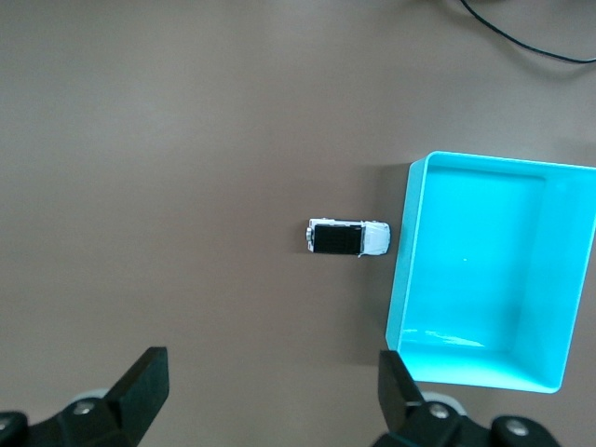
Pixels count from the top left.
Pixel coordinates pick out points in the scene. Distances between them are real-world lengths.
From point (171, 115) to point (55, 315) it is 39 cm.
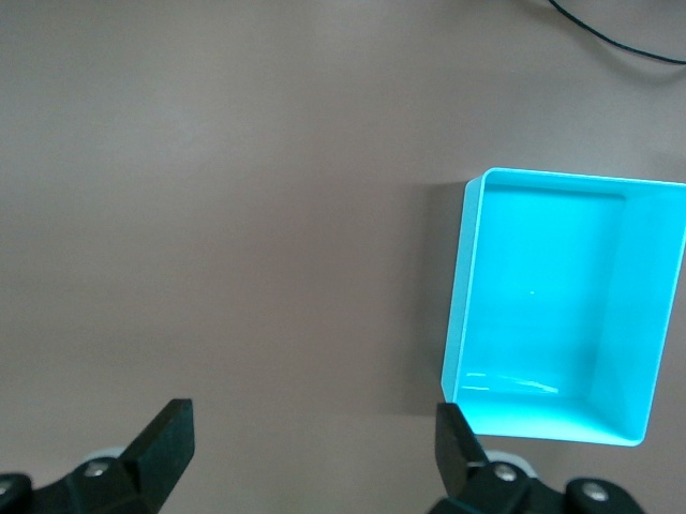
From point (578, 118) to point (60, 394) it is 83 cm.
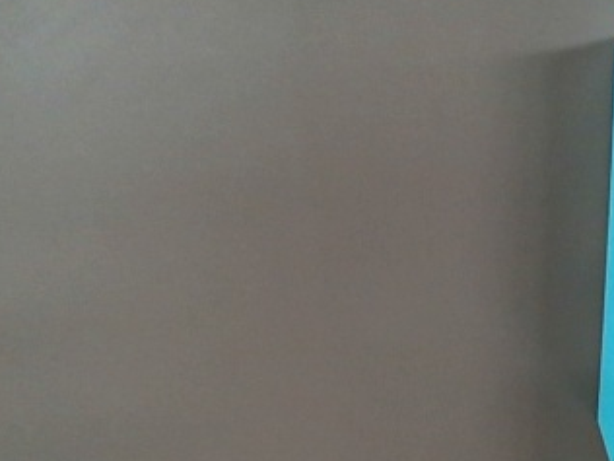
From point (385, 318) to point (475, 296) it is 7 cm.
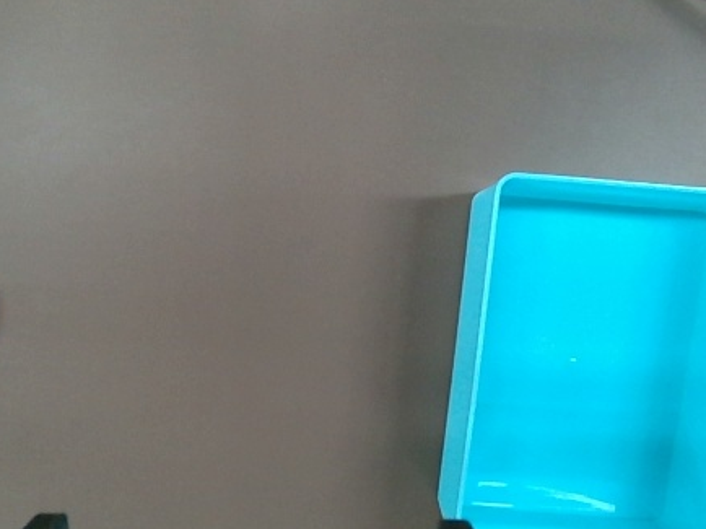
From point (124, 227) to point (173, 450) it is 21 cm.
